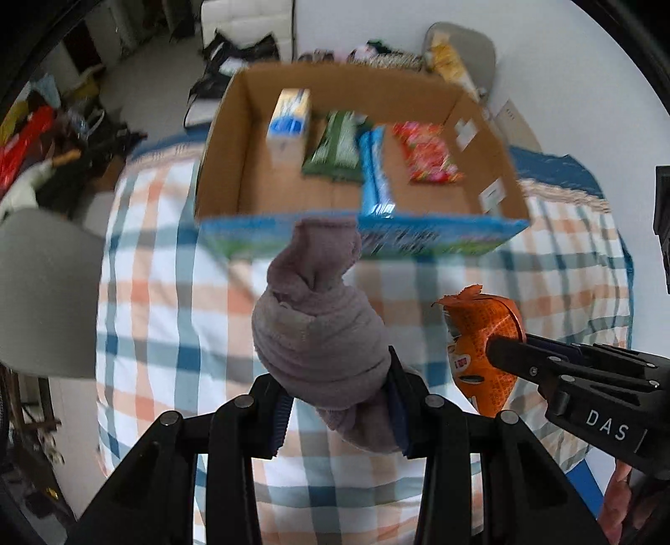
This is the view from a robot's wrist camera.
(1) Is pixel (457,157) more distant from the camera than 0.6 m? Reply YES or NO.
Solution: NO.
